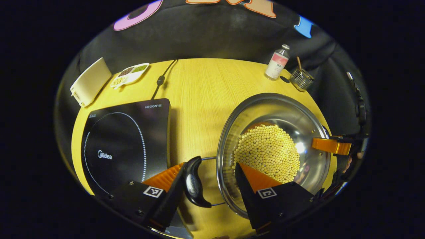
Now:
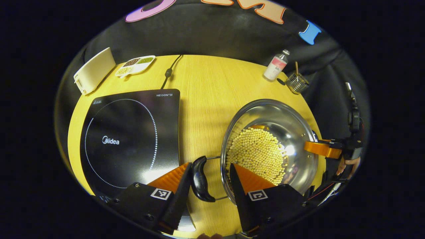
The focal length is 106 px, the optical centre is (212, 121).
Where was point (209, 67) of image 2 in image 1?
[205, 70]
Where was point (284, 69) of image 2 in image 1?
[286, 66]
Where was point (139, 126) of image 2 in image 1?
[129, 141]
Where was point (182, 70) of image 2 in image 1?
[176, 76]
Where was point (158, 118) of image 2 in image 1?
[148, 129]
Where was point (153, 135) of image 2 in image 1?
[142, 149]
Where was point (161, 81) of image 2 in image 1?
[153, 90]
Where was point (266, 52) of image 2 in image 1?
[265, 49]
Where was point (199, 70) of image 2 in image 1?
[194, 75]
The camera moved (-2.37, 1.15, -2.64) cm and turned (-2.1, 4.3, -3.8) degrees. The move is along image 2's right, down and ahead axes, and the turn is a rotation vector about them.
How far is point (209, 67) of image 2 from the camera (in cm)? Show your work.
In image 1: (205, 70)
Lens distortion: too large to triangulate
Estimated depth ≈ 34.6 cm
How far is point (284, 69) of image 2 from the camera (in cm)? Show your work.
In image 1: (286, 66)
Lens distortion: too large to triangulate
Estimated depth ≈ 48.5 cm
